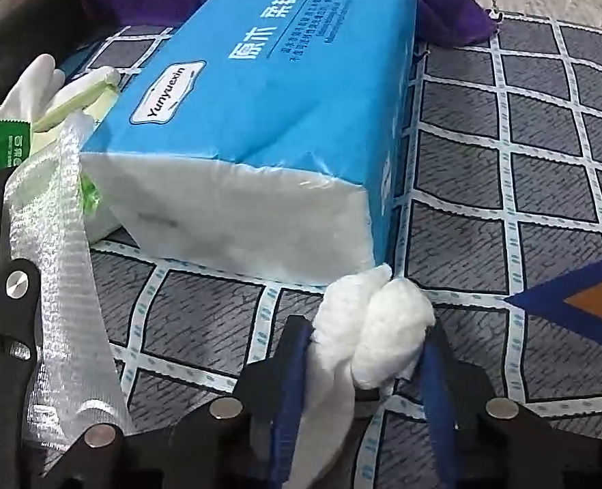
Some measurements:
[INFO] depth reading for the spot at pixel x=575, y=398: 9.8 cm
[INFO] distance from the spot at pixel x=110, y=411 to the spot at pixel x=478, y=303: 11.7 cm
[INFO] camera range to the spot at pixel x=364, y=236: 10.9 cm
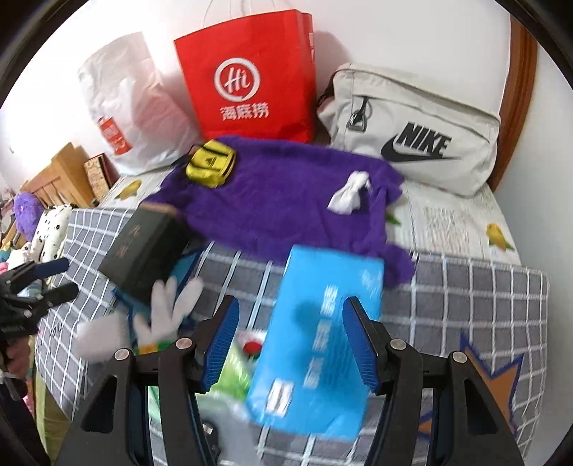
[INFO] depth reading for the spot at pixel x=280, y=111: 34.5 cm
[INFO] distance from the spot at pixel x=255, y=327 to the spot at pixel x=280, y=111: 33.8 cm
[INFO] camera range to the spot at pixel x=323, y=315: 15.8 cm
